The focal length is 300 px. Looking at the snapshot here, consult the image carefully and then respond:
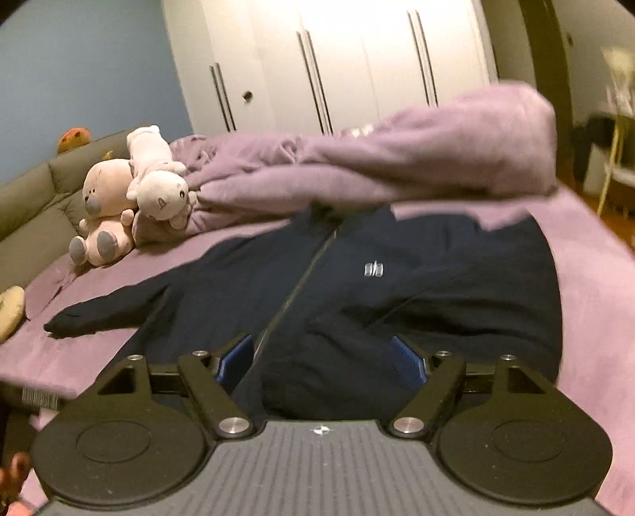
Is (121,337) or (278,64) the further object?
(278,64)

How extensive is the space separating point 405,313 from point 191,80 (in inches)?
106.28

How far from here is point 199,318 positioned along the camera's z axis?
1.349 ft

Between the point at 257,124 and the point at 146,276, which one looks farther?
the point at 257,124

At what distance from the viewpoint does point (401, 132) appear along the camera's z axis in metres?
0.62

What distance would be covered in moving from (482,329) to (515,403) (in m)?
0.21

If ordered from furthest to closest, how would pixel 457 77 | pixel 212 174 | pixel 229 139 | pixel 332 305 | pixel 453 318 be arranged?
pixel 457 77 > pixel 229 139 > pixel 212 174 > pixel 332 305 > pixel 453 318

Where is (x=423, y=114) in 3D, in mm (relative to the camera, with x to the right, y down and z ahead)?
(245, -377, 623)

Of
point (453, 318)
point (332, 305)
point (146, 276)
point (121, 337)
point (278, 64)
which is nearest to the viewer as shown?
point (453, 318)

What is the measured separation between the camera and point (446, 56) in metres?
1.43

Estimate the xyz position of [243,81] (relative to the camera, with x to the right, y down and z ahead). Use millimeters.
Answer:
(-621, -1469, 1924)

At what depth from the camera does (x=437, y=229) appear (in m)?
0.43

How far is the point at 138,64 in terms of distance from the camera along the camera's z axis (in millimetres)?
1586

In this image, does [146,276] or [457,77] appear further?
[457,77]

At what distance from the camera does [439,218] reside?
46.2 cm

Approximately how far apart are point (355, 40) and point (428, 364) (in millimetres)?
2166

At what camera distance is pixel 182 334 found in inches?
15.24

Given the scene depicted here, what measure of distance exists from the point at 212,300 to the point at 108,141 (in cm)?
149.3

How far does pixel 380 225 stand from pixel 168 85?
252.0 cm

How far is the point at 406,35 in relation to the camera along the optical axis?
143.8 cm

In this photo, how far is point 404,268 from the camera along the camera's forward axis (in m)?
0.37

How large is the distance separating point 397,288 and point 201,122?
2579 mm

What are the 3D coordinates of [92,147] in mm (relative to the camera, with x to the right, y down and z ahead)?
(-1270, -671, 1152)
